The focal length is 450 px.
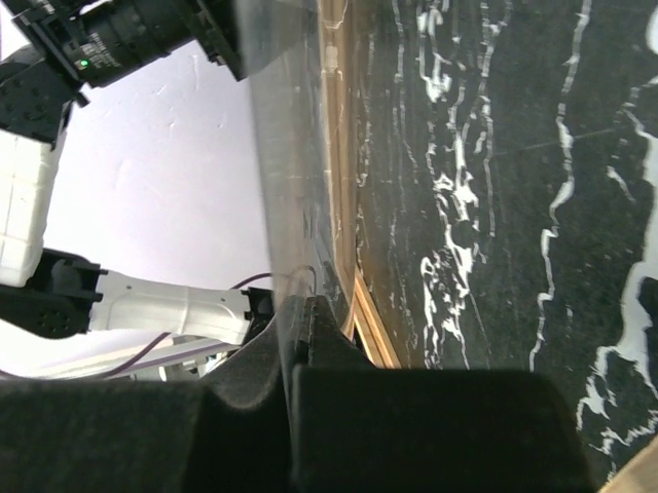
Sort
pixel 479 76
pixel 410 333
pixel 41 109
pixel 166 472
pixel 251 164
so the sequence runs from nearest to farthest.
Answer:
pixel 166 472 → pixel 479 76 → pixel 410 333 → pixel 41 109 → pixel 251 164

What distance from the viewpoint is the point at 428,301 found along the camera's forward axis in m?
0.280

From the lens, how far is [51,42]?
1.196 feet

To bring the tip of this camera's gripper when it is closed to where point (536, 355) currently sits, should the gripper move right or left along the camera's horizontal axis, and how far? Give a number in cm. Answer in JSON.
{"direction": "right", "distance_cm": 8.8}

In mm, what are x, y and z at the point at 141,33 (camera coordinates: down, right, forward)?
(-179, -157, 372)

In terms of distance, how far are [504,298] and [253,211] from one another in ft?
2.467

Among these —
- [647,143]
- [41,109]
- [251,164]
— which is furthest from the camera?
[251,164]

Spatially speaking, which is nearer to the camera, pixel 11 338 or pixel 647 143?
pixel 647 143

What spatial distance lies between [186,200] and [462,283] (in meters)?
0.726

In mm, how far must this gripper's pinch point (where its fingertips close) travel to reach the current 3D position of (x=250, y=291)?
505

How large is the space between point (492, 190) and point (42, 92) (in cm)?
38.5

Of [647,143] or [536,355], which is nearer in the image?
[647,143]

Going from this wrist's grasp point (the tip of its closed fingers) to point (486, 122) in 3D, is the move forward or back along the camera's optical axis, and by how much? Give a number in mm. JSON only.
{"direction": "forward", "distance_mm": 22}

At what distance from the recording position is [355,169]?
15.35 inches

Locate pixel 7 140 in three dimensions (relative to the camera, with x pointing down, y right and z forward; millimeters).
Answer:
(-95, -287, 394)

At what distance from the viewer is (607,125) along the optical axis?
0.115 meters

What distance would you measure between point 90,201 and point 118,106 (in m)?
0.190

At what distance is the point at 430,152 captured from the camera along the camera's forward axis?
0.747 feet

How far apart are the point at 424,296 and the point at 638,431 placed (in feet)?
0.531

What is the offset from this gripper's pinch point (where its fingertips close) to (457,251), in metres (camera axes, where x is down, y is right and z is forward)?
(-0.017, 0.072, 0.072)

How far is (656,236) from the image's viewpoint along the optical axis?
0.107 m

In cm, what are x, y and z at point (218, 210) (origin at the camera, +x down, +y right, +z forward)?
(-7.2, -21.8, 88.0)

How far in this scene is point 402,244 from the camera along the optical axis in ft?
1.006

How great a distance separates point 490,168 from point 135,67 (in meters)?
0.344

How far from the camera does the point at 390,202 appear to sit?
0.314 m

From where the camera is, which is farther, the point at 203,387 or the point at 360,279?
the point at 360,279

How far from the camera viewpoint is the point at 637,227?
0.368 ft
